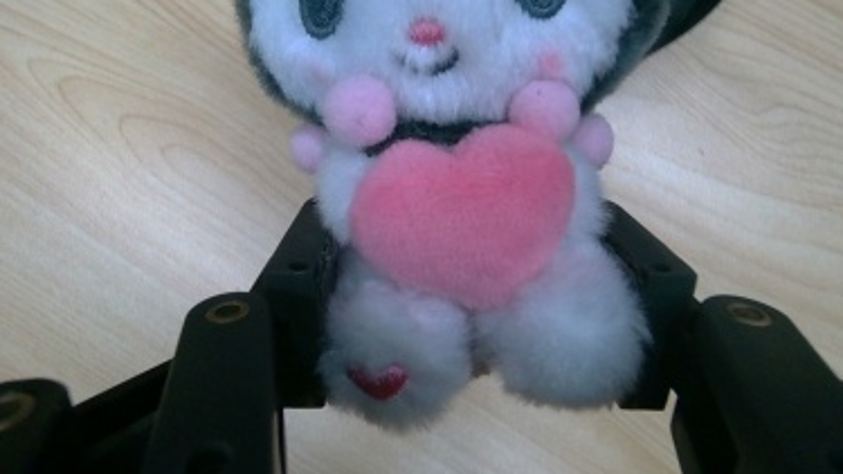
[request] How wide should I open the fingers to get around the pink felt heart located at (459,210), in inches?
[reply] 1.0 in
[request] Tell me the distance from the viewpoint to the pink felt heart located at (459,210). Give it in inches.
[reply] 2.3 in
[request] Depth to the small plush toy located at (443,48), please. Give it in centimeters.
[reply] 5.8 cm
